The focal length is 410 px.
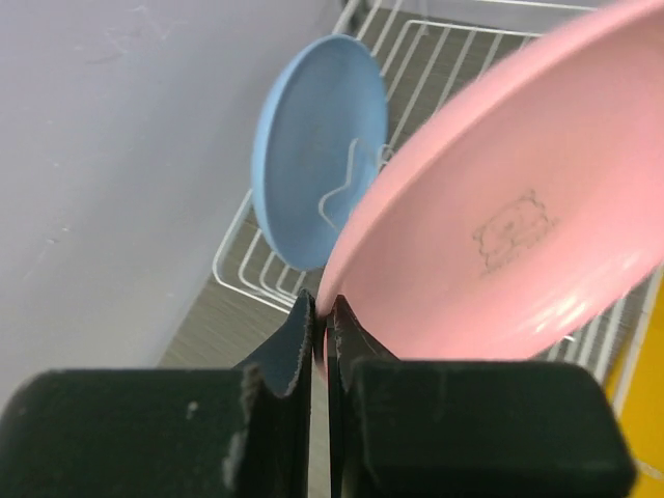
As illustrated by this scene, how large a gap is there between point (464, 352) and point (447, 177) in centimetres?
11.6

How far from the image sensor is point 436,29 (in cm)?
48.6

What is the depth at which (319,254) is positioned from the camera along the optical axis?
38.0 centimetres

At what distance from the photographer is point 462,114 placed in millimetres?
96

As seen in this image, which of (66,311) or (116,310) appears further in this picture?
(116,310)

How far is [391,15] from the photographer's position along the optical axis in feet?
1.655

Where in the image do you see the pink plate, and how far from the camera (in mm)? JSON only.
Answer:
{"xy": [498, 218], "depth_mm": 172}

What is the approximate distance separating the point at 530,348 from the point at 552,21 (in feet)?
1.260

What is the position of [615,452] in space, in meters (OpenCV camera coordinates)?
(0.021, 0.015, 0.030)

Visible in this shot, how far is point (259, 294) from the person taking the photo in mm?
457

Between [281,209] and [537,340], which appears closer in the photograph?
[537,340]

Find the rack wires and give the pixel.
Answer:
[249,272]

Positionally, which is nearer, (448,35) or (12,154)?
(12,154)

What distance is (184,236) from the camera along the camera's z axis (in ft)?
1.504

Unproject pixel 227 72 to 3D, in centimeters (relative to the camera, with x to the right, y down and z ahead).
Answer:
(-11.0, -18.7, 42.3)

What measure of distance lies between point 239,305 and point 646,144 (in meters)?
0.391

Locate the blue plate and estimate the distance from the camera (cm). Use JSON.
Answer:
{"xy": [311, 145], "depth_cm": 34.3}

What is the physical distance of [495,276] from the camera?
203mm

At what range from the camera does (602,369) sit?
1.095ft

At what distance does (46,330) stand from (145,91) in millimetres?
232
